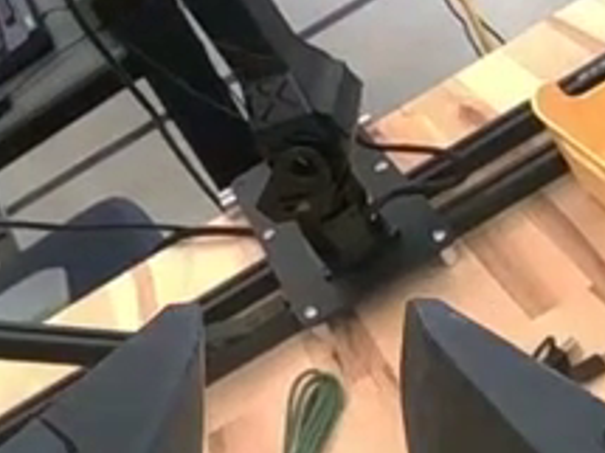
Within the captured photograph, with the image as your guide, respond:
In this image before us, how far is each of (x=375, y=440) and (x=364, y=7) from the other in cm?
241.8

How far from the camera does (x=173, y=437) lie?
0.073 m

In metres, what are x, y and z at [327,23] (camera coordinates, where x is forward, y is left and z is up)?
(2.894, -0.075, 0.647)

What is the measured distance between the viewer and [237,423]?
2.123 feet

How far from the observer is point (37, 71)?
1089 mm

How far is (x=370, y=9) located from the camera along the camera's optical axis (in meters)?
2.834

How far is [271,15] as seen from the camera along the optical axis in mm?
568

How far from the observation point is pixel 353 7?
2.894 meters

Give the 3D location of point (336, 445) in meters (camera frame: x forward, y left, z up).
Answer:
(0.599, -0.020, -0.141)

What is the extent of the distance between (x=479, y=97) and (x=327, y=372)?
30.1 centimetres

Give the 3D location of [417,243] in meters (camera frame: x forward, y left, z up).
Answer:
(0.664, -0.081, -0.011)

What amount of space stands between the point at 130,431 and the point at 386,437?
0.533 meters

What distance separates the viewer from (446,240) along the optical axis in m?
0.664

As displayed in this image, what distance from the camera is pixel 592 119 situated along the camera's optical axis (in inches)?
26.30

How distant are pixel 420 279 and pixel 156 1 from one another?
0.538m

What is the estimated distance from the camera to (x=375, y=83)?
2523 mm

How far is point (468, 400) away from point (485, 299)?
0.560 meters

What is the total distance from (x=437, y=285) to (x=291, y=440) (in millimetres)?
153
